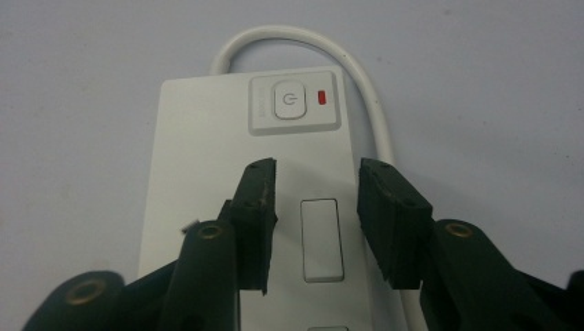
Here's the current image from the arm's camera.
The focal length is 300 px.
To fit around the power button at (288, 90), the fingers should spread 1.3 centimetres.
